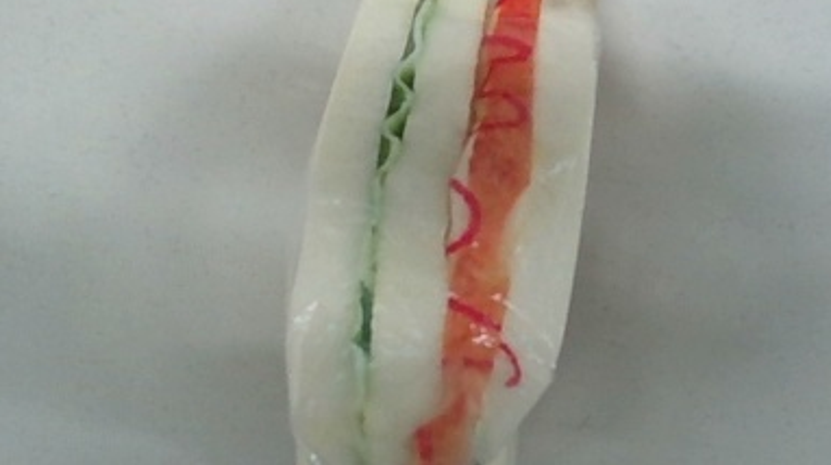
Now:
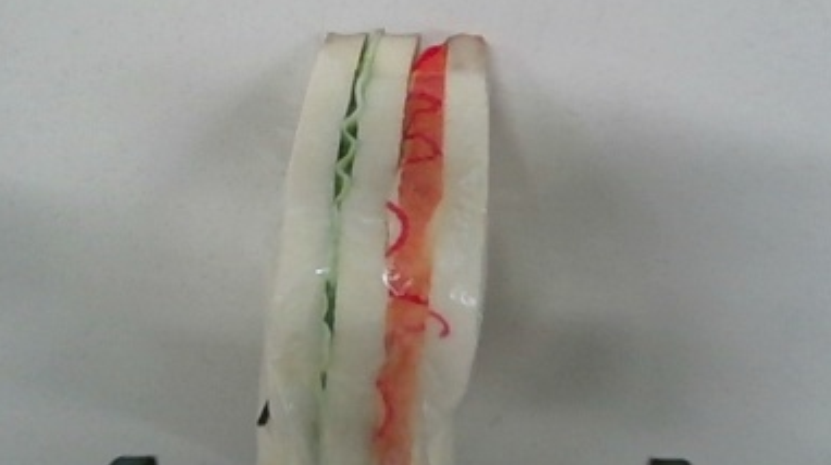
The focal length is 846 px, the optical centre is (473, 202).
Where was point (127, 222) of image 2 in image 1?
[136, 201]
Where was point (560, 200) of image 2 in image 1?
[658, 155]
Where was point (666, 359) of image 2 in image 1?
[791, 346]
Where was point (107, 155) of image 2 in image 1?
[108, 120]
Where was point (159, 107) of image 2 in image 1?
[166, 59]
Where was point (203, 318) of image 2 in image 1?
[232, 312]
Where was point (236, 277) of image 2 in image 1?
[267, 262]
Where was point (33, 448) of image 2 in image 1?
out of view
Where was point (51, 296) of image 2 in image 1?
[54, 291]
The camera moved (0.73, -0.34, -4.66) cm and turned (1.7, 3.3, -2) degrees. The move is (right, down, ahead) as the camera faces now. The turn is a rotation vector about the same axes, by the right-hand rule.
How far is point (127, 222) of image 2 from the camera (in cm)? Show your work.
In image 1: (136, 201)
Lens distortion: small
Corrected for the turn = (136, 201) rotated by (-1.7, -3.3, 2) degrees = (78, 213)
Parallax in x = 78 − 127 = -49 px
Pixels from centre = 78 − 473 = -395 px
Depth = (focal length × move right − pixels from centre × move ahead) ÷ parallax = (846 × 0.73 − (-395) × (-4.66)) ÷ (-49) = (617.58 − 1840.7) ÷ (-49) = -1223.12 ÷ (-49) = 25.0 cm
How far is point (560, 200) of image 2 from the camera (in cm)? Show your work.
In image 1: (658, 155)
Lens distortion: small
Corrected for the turn = (658, 155) rotated by (-1.7, -3.3, 2) degrees = (608, 186)
Parallax in x = 608 − 560 = 48 px
Pixels from centre = 608 − 473 = 135 px
Depth = (focal length × move right − pixels from centre × move ahead) ÷ parallax = (846 × 0.73 − 135 × (-4.66)) ÷ 48 = (617.58 − (-629.1)) ÷ 48 = 1246.68 ÷ 48 = 26.0 cm
